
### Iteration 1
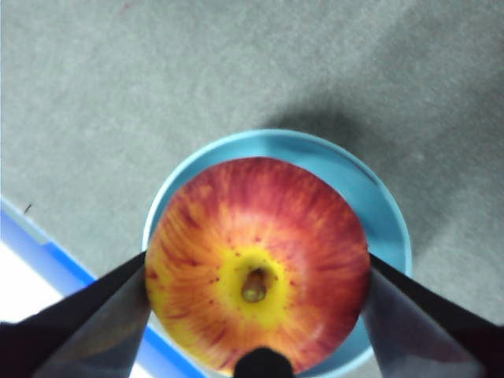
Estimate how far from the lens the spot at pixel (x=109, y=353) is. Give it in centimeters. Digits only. 9.2
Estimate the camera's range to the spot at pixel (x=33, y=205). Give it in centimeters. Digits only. 23.6
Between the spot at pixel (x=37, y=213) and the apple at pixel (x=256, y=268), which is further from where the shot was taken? spot at pixel (x=37, y=213)

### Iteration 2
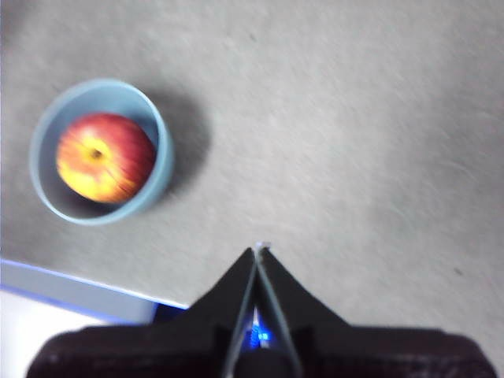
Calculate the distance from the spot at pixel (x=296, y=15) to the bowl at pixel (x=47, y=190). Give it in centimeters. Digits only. 27.9
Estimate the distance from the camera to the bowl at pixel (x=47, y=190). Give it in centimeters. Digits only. 30.3
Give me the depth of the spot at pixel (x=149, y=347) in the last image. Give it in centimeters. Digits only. 5.4
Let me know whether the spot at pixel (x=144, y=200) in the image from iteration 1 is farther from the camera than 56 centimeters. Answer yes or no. no

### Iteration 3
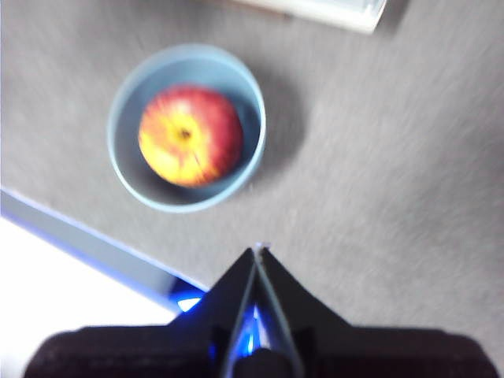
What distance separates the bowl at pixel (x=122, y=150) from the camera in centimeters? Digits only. 27.5
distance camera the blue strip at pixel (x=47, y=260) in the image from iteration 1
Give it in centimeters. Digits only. 24.4

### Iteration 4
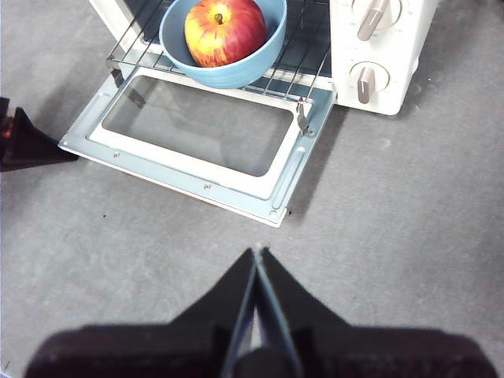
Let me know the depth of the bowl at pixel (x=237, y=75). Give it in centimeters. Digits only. 31.1
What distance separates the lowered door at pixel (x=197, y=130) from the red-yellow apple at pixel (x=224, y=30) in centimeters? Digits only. 17.0
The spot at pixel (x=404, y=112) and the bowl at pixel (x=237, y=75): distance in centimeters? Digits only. 20.8

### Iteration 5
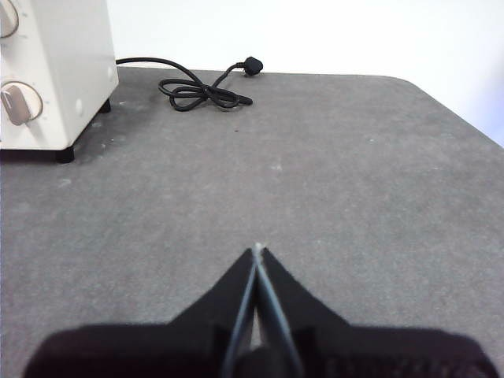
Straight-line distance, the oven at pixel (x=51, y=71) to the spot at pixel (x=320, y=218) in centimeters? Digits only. 28.4
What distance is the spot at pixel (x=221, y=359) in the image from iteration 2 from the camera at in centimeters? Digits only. 6.6
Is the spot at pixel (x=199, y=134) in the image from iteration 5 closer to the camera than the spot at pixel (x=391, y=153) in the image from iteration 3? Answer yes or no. no
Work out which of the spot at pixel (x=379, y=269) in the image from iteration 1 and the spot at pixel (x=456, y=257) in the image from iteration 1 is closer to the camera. spot at pixel (x=379, y=269) in the image from iteration 1
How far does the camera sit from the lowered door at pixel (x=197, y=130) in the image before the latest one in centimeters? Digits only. 45.7
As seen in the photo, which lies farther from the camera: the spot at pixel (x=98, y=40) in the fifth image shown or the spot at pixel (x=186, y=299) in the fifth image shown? spot at pixel (x=98, y=40) in the fifth image shown
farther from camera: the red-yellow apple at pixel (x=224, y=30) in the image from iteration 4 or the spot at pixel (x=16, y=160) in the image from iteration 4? spot at pixel (x=16, y=160) in the image from iteration 4
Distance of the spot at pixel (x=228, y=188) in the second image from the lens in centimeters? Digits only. 32.7
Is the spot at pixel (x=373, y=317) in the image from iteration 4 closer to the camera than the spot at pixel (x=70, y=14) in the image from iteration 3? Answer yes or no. yes
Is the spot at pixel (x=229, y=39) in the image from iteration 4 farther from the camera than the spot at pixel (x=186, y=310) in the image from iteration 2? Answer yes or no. yes
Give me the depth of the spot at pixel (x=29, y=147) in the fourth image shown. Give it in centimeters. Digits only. 41.9
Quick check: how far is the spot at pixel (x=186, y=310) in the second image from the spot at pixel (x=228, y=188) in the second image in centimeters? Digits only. 24.3
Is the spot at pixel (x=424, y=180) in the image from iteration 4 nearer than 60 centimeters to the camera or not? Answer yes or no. yes
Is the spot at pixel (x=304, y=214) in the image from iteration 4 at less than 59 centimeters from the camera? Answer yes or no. yes
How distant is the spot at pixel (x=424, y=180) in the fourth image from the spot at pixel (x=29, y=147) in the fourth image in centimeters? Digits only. 44.4
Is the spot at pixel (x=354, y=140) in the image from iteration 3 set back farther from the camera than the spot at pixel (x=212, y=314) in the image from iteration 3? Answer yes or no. yes
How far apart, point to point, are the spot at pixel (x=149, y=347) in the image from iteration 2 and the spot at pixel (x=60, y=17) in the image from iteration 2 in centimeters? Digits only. 46.7
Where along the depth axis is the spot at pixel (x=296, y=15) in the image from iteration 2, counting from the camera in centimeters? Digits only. 34.8
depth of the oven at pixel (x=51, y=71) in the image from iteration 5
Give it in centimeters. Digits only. 32.4
